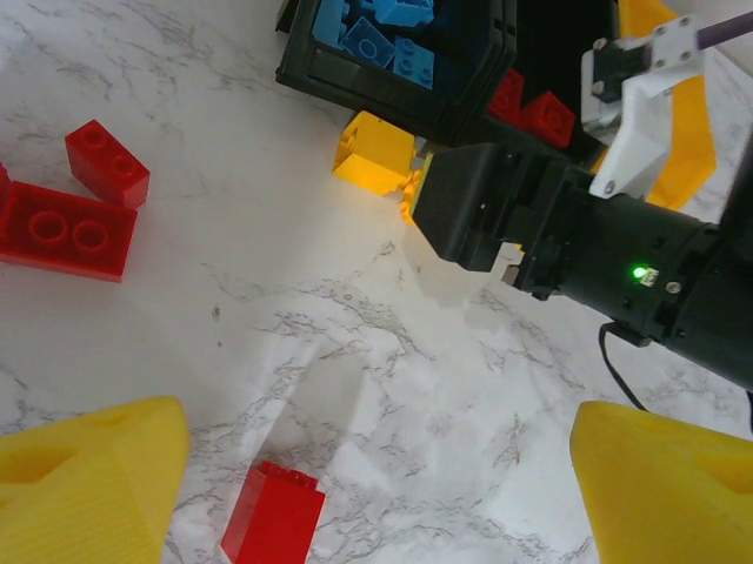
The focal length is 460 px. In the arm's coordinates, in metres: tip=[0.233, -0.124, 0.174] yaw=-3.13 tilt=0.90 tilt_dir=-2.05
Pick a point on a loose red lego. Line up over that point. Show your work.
Loose red lego: pixel (273, 529)
Where the gripper would land: (214, 402)
Gap right in the image ~ 0.024 m
Gap up in the image ~ -0.055 m
Image right, in the arm's axes = (cos(yaw), sin(yaw)) = (cos(-3.13), sin(-3.13)) = (-1.000, -0.012)
Image up, in the arm's axes = (-sin(yaw), cos(yaw)) = (0.012, -1.000)
Move = gap right * image right + gap up * image up = 0.024 * (-1.000, -0.012) + (-0.055) * (0.012, -1.000) = (-0.025, 0.055) m
Goal = tip + move = (0.233, -0.124) + (-0.025, 0.055) = (0.208, -0.069) m
Length of the move = sqrt((-0.025)**2 + 0.055**2) = 0.060 m
Lined up to begin with (within 0.02 m)? 0.060 >= 0.02, so no
